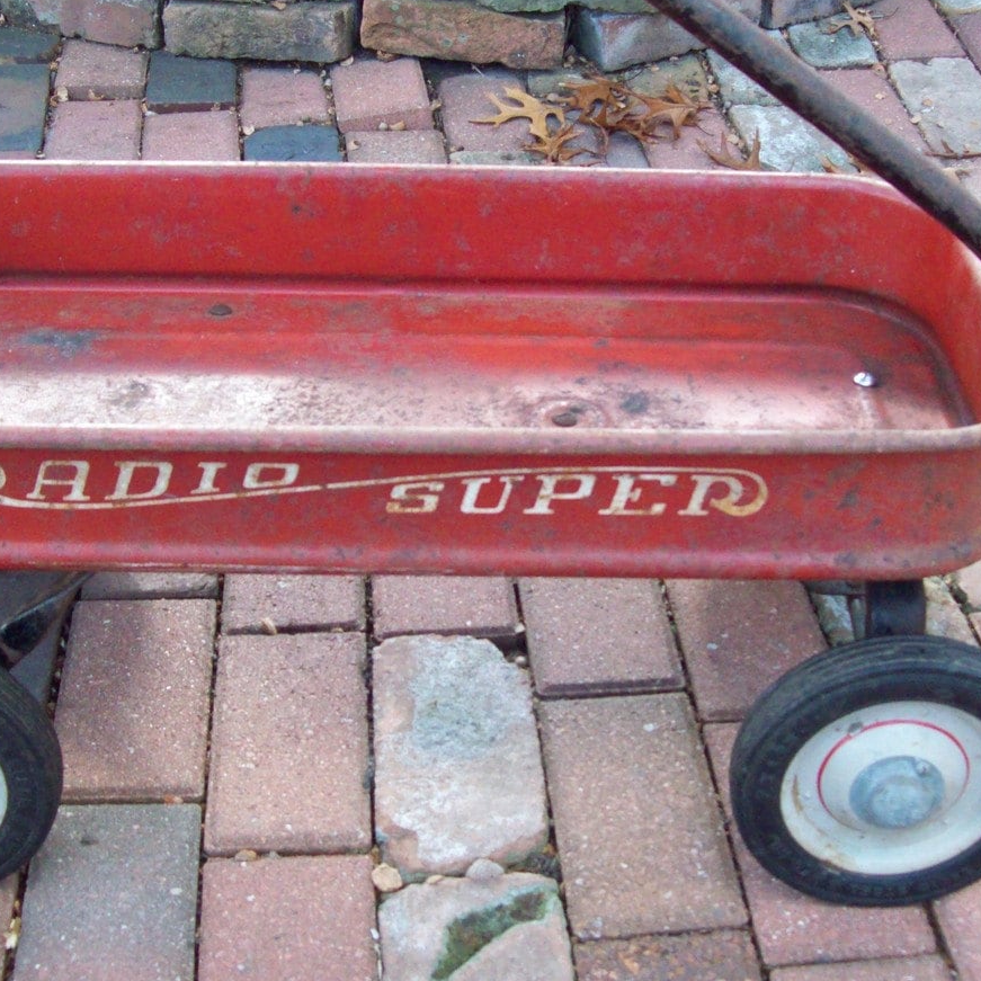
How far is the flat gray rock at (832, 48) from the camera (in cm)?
406.6
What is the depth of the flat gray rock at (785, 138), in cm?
368.2
